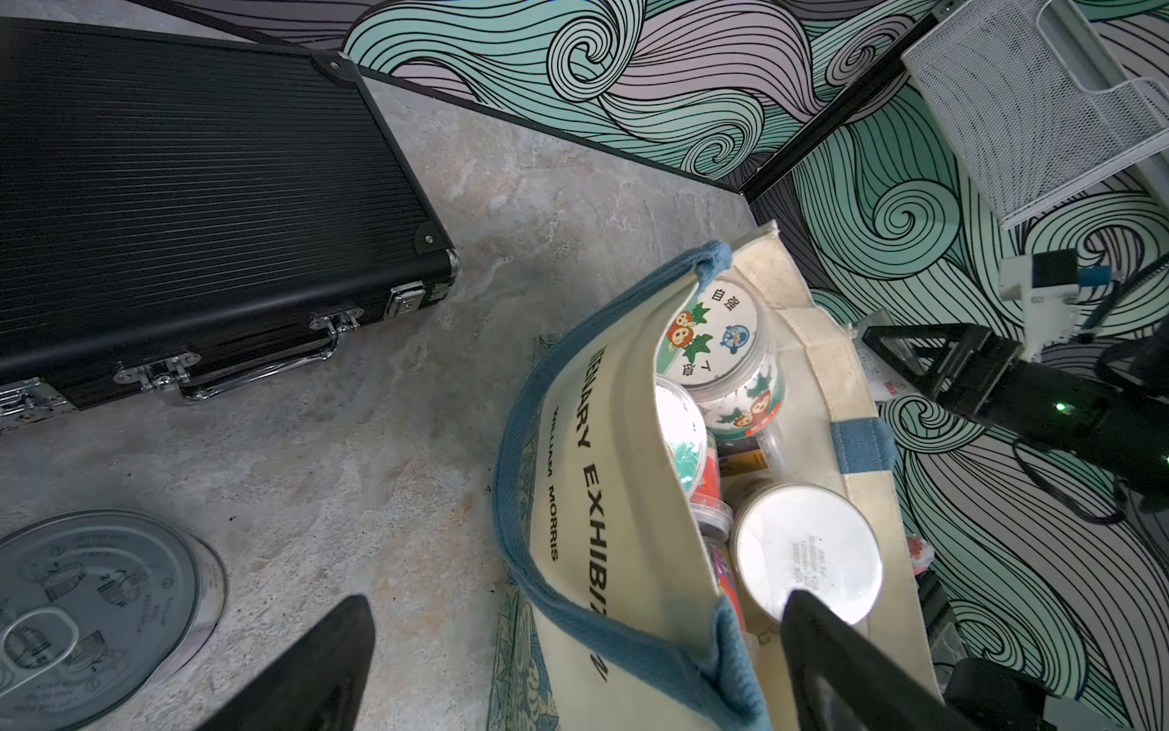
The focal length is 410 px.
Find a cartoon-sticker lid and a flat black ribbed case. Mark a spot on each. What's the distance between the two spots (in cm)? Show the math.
Cartoon-sticker lid: pixel (718, 335), depth ≈ 26.4 cm
Flat black ribbed case: pixel (189, 189), depth ≈ 24.8 cm
Gap across the image ≈ 33.6 cm
Depth gap = 26.4 − 24.8 = 1.6 cm
Distance = √(gap across the image² + depth gap²) = √(33.6² + 1.6²) = 33.6 cm
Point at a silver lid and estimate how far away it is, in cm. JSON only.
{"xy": [805, 556], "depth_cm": 26.2}
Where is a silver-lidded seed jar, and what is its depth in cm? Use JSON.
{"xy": [95, 614], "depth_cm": 15.8}
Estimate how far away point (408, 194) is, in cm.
33.3
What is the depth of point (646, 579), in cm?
15.2
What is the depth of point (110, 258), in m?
0.216
